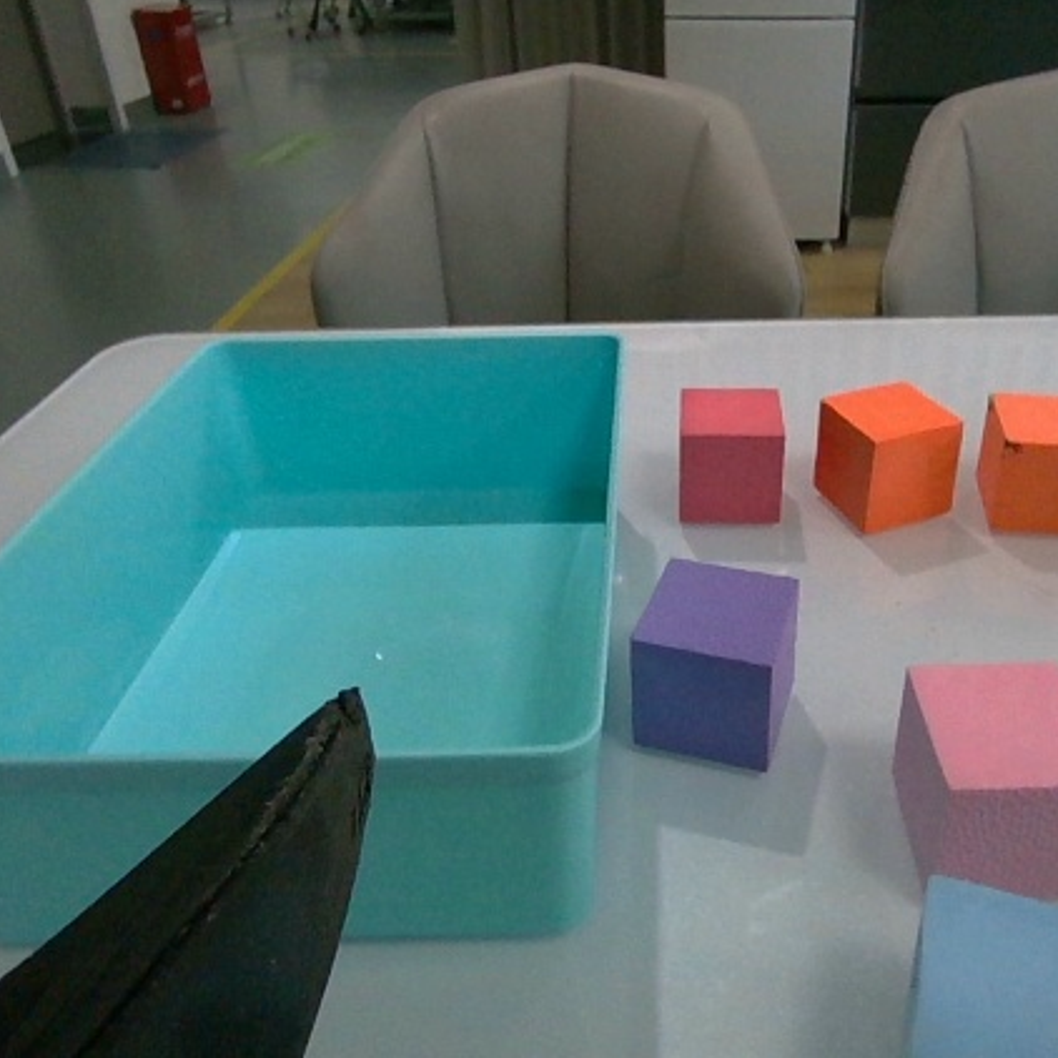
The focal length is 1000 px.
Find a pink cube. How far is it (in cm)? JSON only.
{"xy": [730, 429], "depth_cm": 55.6}
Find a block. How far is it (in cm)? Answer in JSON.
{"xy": [1004, 770], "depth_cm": 33.7}
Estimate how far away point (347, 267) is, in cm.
95.0
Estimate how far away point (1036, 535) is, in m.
0.569
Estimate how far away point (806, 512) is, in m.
0.594
